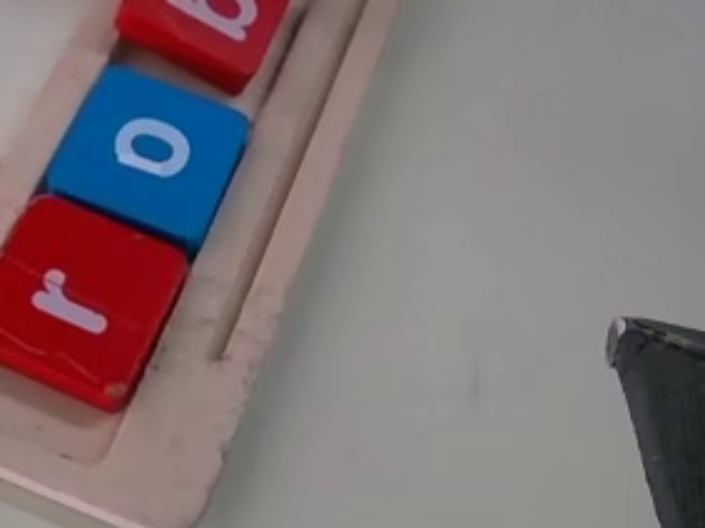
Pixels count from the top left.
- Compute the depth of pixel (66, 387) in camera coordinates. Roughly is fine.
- About 0.15 meters from the camera.
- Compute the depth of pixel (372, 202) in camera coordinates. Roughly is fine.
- About 0.19 meters from the camera.
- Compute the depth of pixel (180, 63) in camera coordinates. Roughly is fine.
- About 0.19 meters from the camera.
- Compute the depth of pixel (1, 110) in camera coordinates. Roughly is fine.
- About 0.18 meters from the camera.
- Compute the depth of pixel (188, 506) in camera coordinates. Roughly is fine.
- About 0.15 meters from the camera.
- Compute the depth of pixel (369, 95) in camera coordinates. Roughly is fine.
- About 0.21 meters from the camera.
